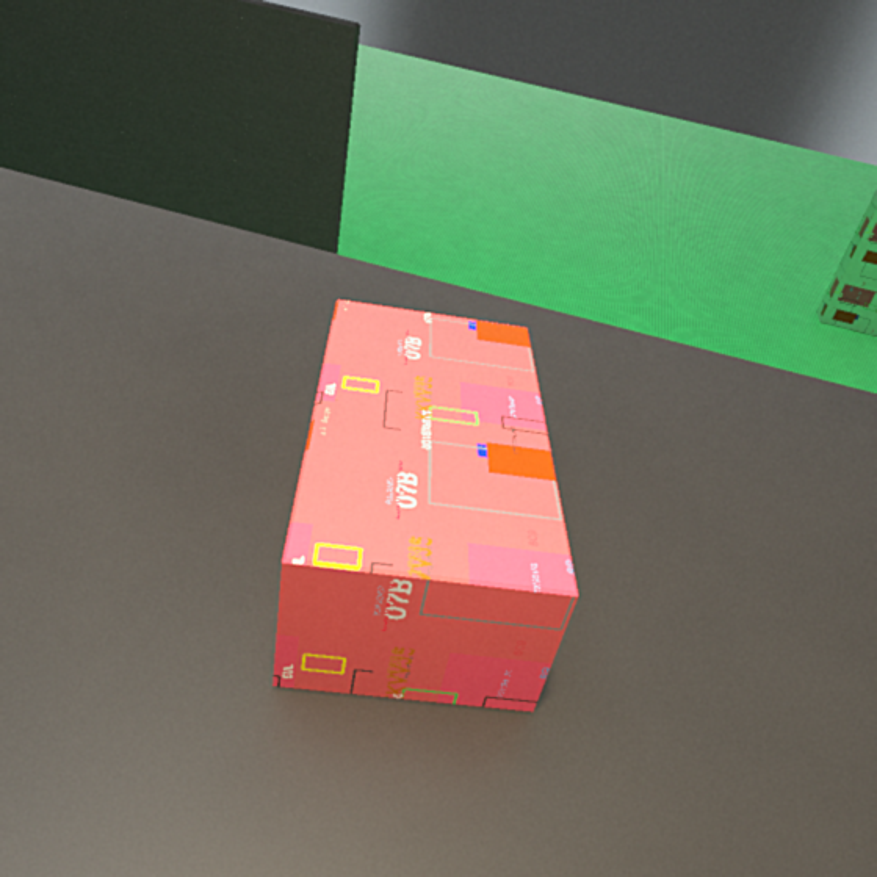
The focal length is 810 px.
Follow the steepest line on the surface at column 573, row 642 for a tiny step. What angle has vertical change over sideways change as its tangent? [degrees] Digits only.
0
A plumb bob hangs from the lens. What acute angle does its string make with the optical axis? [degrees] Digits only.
54
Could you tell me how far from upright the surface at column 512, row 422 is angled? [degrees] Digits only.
90
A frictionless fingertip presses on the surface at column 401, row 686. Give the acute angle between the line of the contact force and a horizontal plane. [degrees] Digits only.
0
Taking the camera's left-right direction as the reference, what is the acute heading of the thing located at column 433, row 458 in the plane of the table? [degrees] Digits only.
90
